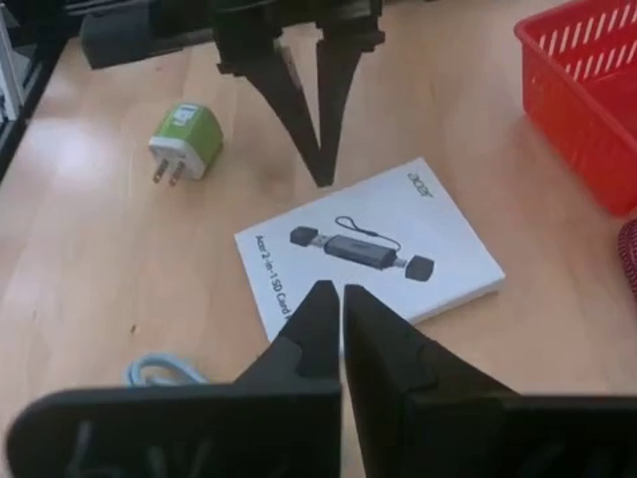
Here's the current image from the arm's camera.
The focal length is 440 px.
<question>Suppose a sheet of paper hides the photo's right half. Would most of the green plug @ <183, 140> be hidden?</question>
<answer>No.</answer>
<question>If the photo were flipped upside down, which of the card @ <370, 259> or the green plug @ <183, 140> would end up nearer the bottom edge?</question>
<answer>The green plug.</answer>
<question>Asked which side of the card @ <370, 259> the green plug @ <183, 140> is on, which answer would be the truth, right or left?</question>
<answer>Left.</answer>
